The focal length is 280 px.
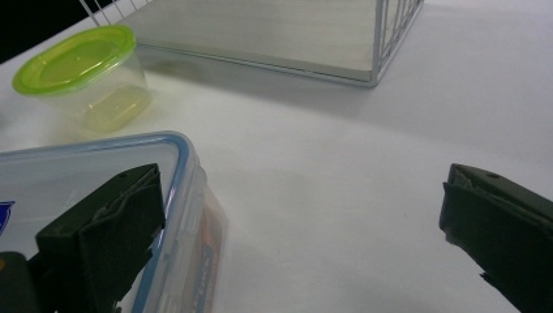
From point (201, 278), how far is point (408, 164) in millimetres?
142

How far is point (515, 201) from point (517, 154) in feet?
0.45

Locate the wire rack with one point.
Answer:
[274, 33]

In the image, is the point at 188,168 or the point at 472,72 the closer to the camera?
the point at 188,168

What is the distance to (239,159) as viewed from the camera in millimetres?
211

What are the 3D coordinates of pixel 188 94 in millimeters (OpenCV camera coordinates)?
(-87, -61, 281)

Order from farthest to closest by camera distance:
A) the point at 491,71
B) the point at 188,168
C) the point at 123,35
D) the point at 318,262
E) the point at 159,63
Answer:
the point at 159,63 → the point at 123,35 → the point at 491,71 → the point at 318,262 → the point at 188,168

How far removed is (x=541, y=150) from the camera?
0.17 meters

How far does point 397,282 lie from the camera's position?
5.43 inches

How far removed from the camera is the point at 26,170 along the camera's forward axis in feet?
0.50

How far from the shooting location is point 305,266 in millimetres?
152

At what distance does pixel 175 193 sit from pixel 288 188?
0.284ft

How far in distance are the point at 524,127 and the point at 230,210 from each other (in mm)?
197

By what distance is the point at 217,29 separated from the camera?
0.33 m

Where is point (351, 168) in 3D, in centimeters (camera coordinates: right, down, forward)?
(4.9, 0.8, 18.6)

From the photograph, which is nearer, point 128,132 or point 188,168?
point 188,168

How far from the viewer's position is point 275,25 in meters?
0.31

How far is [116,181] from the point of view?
76 millimetres
